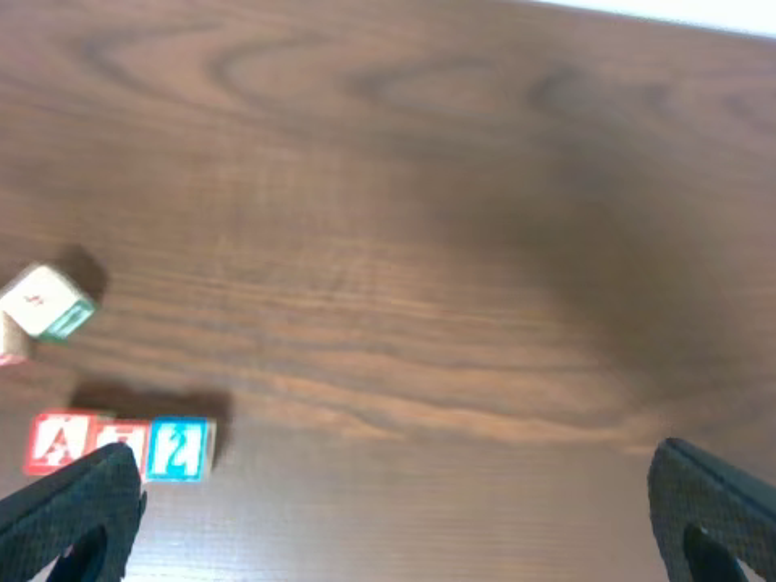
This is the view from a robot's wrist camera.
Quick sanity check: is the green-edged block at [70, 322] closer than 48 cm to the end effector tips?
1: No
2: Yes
2
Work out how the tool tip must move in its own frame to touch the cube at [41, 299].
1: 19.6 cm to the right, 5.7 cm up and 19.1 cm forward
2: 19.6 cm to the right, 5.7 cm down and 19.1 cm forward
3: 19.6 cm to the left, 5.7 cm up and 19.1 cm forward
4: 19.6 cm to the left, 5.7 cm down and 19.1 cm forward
4
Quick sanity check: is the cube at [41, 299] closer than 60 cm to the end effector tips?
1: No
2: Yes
2
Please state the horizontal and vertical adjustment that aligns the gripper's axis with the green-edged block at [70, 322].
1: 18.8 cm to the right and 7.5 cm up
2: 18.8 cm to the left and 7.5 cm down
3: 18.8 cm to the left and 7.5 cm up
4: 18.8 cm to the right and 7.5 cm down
2
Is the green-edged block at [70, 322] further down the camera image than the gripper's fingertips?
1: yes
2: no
2
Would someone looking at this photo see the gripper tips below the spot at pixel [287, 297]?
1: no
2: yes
2
